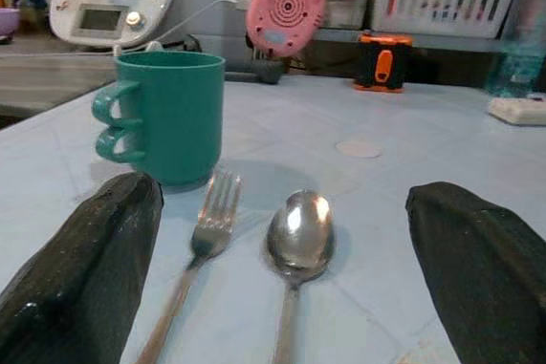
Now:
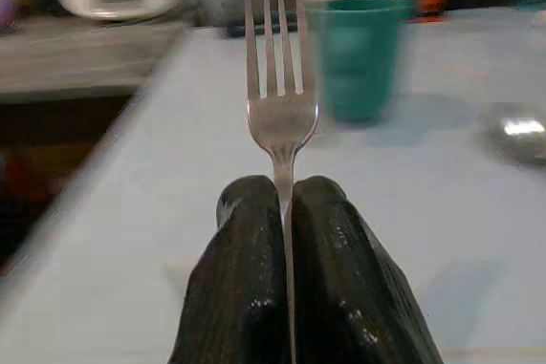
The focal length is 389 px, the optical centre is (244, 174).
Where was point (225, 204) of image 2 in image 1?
on the gripper
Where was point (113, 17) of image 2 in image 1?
[90, 44]
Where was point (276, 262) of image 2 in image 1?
on the gripper
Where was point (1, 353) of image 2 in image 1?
out of view
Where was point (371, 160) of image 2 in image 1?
hidden
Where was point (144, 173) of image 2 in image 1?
out of view
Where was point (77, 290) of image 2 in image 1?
out of view
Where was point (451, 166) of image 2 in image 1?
[178, 254]
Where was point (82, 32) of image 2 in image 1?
[52, 53]
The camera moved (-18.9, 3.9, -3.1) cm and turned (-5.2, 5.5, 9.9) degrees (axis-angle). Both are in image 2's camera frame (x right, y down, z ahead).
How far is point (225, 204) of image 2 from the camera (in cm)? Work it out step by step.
Same point in image 1: it moves with the camera, so can't triangulate
Estimated depth ≈ 8.8 cm
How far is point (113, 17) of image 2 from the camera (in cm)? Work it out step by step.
Same point in image 1: (90, 44)
Lens distortion: small
Without the rotation = (90, 44) rotated by (5.2, -5.5, -9.9) degrees = (14, 31)
Parallax in x = 14 - 113 = -99 px
Pixels from centre = 14 - 244 = -230 px
Depth = (focal length · move right - pixels from centre · move ahead) / parallax = (389 · (-18.9) - (-230) · (-3.1)) / (-99) = (-7352.1 - 713) / (-99) = -8065.1 / (-99) = 81.5 cm
